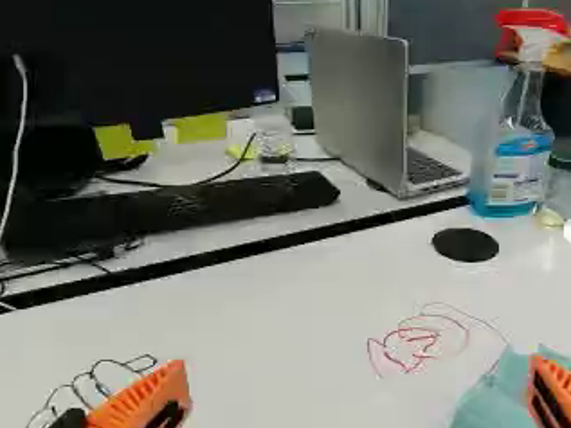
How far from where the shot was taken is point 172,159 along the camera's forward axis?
0.915 metres

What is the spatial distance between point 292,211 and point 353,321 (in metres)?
0.266

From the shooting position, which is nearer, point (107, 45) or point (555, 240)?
point (555, 240)

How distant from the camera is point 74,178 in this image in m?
0.777

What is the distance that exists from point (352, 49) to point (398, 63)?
0.432ft

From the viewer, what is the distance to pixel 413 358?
0.390 meters

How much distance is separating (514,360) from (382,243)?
0.862 ft

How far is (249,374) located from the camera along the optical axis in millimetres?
395

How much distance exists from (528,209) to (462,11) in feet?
5.341

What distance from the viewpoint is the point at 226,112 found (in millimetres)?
708

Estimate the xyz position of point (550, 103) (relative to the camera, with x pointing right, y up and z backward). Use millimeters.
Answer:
(1533, 651, -2387)

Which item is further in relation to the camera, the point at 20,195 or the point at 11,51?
the point at 20,195

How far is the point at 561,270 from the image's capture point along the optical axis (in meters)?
0.488

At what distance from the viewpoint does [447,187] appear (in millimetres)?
699

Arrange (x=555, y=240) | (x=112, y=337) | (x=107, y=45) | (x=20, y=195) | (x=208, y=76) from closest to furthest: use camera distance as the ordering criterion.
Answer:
(x=112, y=337), (x=555, y=240), (x=107, y=45), (x=208, y=76), (x=20, y=195)

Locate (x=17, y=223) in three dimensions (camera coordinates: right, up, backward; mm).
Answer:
(-352, -18, -639)

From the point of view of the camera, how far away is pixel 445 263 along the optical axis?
527 mm
